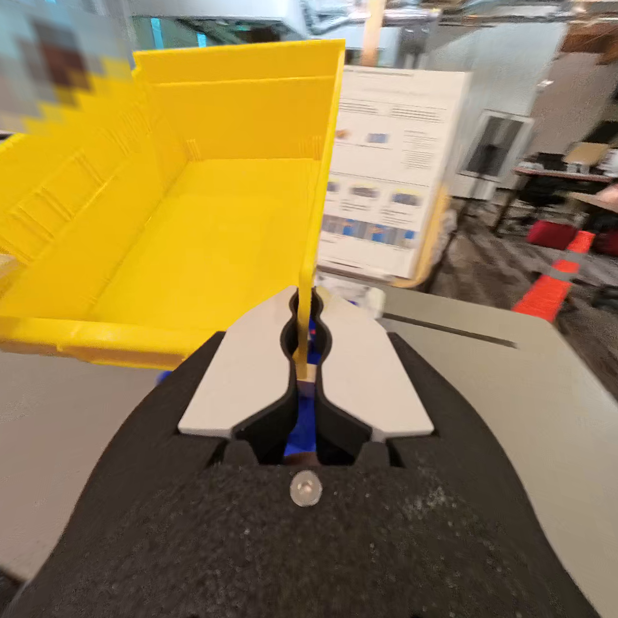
Depth reading at the spot at (x=42, y=320) (centimetres)?
14.4

Depth to the spot at (x=587, y=220), please. [centimetres]
217.8

Verify: the spot at (x=306, y=313) has smaller depth from the camera than the spot at (x=242, y=19).
yes

Which one is closer up, the spot at (x=536, y=160) or the spot at (x=340, y=77)?
spot at (x=340, y=77)

